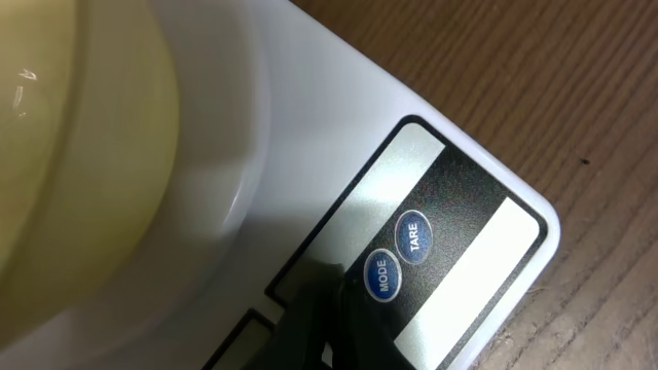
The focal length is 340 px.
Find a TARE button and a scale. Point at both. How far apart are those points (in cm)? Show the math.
TARE button: at (412, 226), depth ≈ 9.7 cm
Scale: at (377, 195), depth ≈ 9.7 cm
Gap across the image ≈ 1.3 cm
Depth gap = 9.7 - 9.7 = 0.0 cm
Straight-line distance = sqrt(gap across the image^2 + depth gap^2) = sqrt(1.3^2 + 0.0^2) = 1.3 cm
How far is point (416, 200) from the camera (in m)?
0.097
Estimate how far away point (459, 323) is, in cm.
9.7
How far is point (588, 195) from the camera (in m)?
0.114
